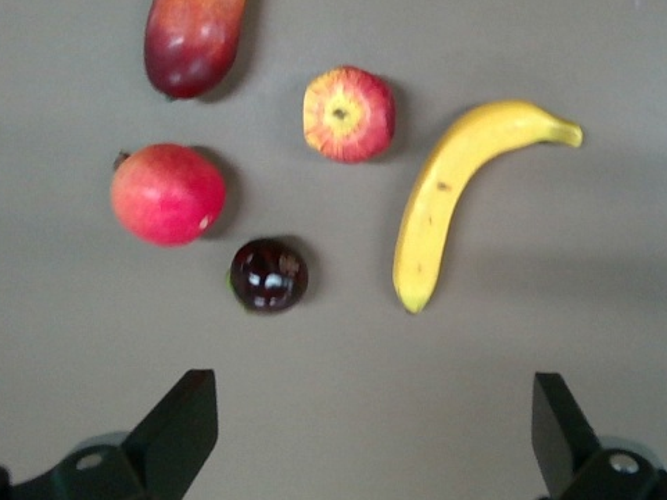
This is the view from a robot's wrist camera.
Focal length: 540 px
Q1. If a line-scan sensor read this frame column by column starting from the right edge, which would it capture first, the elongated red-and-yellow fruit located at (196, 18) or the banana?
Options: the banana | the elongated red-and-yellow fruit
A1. the banana

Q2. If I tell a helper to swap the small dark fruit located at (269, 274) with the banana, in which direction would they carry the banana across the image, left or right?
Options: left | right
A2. left

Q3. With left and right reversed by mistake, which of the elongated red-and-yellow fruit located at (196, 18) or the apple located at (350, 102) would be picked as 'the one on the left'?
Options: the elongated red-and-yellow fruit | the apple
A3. the apple

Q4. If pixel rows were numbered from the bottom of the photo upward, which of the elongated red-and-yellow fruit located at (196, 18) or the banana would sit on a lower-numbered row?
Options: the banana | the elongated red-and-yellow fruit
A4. the banana

